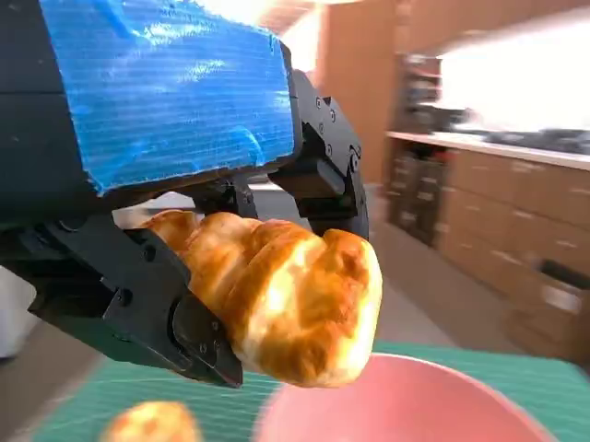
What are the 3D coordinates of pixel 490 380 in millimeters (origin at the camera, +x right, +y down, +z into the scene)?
(238, 190, 432)

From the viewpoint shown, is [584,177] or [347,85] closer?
[584,177]

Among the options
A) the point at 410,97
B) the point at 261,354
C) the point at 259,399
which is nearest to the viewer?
the point at 261,354

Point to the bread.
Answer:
(287, 305)

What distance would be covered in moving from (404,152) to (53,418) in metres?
3.197

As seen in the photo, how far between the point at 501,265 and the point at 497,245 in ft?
0.399

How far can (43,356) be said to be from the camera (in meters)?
1.429

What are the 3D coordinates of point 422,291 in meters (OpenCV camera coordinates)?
(0.765, 0.405, 2.142)

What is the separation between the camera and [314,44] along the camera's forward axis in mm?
3757

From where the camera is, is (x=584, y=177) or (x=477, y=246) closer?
(x=584, y=177)

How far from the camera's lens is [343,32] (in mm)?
3457

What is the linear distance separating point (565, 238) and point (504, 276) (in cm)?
42.9

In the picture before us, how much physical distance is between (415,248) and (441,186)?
0.531m

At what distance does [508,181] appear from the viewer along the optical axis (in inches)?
81.38

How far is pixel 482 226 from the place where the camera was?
225.0cm

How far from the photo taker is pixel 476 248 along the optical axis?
2.296m

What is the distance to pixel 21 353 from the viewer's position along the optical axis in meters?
1.441

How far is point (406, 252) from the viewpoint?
2.776 m
